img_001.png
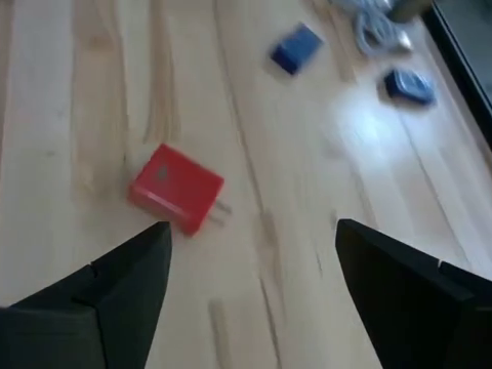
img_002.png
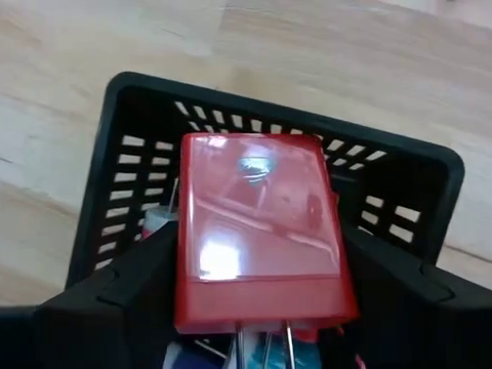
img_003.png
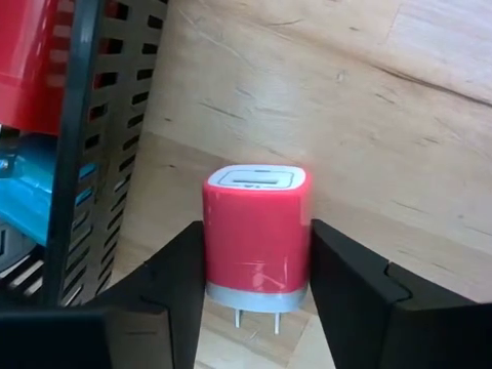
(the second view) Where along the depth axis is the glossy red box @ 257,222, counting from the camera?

9 centimetres.

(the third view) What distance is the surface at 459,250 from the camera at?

10 centimetres.

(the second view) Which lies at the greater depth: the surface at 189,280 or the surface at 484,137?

The surface at 484,137.

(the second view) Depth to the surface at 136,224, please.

14 centimetres.

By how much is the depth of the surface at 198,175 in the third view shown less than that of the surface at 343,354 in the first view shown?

14 centimetres.

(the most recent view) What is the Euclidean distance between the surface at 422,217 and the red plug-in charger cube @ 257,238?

5 centimetres.

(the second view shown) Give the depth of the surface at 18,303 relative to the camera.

18 centimetres.

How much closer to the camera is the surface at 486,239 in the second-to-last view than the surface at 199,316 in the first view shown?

8 centimetres.

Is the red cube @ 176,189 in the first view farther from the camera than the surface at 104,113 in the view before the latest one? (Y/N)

Y.

